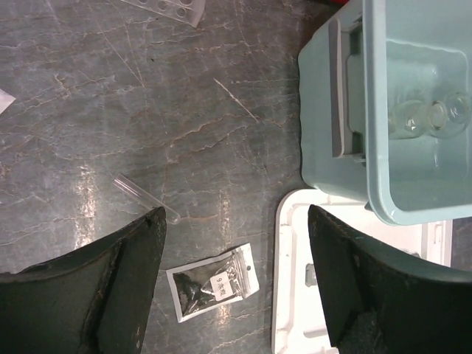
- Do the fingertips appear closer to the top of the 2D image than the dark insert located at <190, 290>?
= yes
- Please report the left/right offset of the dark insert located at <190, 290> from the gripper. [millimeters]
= left: 51
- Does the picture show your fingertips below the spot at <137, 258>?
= no
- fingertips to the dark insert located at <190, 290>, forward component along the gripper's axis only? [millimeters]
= 27
